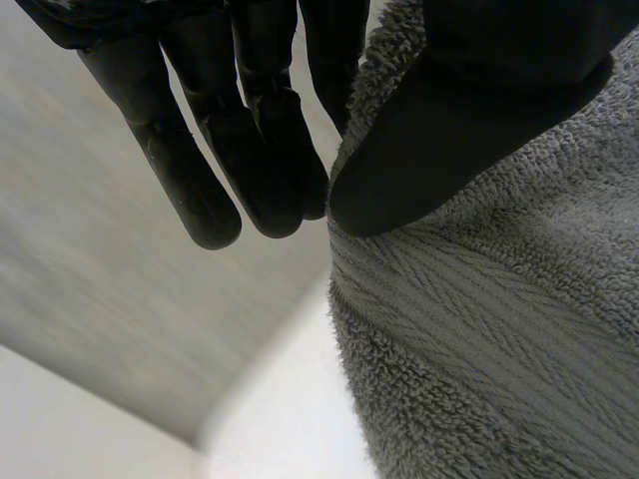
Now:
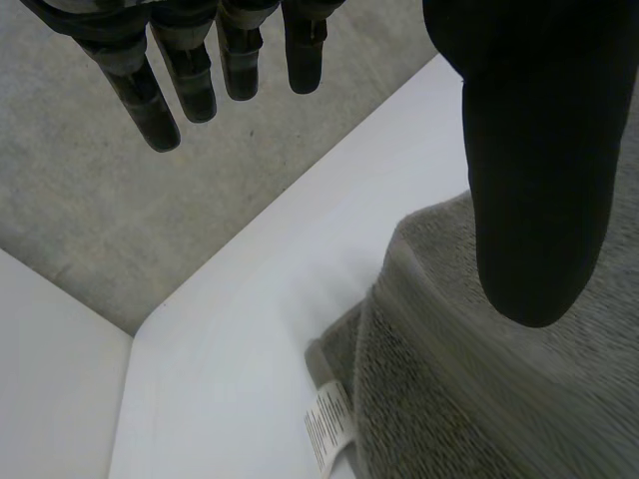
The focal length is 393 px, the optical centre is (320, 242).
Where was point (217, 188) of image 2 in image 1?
[270, 284]
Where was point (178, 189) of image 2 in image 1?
[232, 290]
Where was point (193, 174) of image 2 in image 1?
[246, 274]
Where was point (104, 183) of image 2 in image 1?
[161, 294]
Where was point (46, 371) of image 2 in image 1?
out of view
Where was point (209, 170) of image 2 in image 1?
[261, 268]
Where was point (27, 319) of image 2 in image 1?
[98, 451]
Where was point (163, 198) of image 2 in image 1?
[218, 301]
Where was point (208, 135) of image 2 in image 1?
[258, 235]
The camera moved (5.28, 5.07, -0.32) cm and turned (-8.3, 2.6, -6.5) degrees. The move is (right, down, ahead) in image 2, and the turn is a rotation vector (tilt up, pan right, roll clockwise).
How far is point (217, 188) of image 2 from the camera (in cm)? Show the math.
Match in image 1: (270, 284)
Lens distortion: small
Corrected for the turn = (270, 284) rotated by (8.3, -2.6, 6.5) degrees = (251, 220)
Shift in x = 251 - 217 = 34 px
Pixels from centre = 251 - 320 = -69 px
Depth = (focal length * move right - pixels from centre * move ahead) / shift = (393 * 5.28 - (-69) * (-0.32)) / 34 = (2075.04 - 22.08) / 34 = 2052.96 / 34 = 60.4 cm
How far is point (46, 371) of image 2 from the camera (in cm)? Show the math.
Match in image 1: out of view, so can't triangulate
Depth by eye: about 42.4 cm
